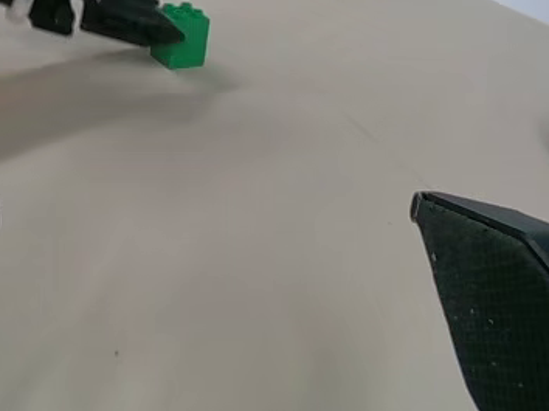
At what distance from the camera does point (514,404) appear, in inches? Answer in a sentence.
Measured from the camera, point (514,404) is 3.2 inches away.

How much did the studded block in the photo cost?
The photo can't tell us that.

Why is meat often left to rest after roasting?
Resting helps the meat hold on to its juices when it is cut.

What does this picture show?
A green studded block sits on a pale beige surface next to a dark mechanical part at the upper left, with a black gripper finger at the right edge.

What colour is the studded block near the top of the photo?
Green

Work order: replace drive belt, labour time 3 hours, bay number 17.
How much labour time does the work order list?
3 hours

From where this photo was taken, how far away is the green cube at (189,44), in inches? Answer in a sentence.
The green cube at (189,44) has a depth from the camera of 17.3 inches.

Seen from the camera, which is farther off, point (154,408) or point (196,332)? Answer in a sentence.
Between point (154,408) and point (196,332), the object deeper in the scene is point (196,332).

